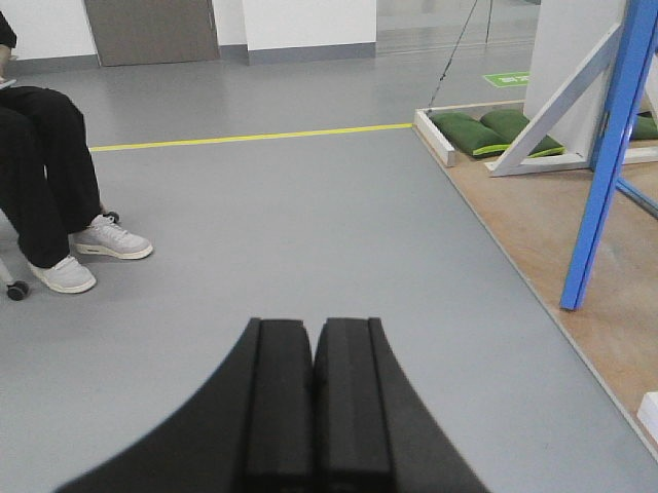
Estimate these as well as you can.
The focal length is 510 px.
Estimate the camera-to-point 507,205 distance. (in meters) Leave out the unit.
1.88
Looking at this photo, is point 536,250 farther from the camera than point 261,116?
No.
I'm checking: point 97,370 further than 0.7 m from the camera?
Yes.
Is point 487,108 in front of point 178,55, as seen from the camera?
Yes.
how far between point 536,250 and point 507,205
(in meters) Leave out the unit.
0.28
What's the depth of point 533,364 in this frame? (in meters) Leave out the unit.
1.26
